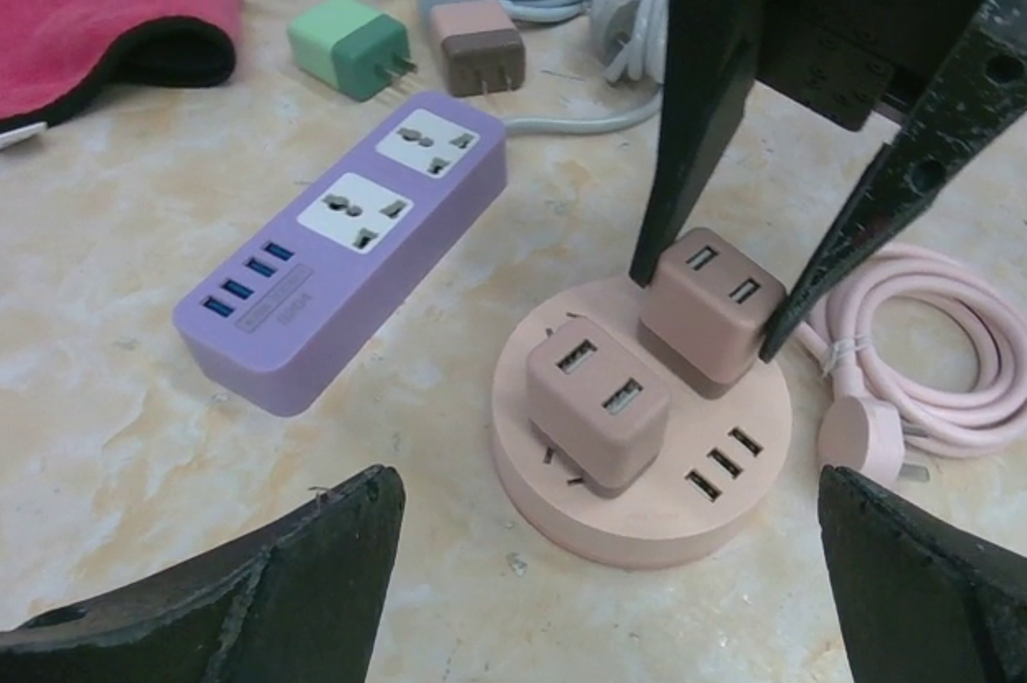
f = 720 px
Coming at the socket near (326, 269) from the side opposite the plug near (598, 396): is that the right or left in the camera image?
left
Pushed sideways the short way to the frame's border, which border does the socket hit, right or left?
left
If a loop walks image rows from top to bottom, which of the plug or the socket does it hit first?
the socket
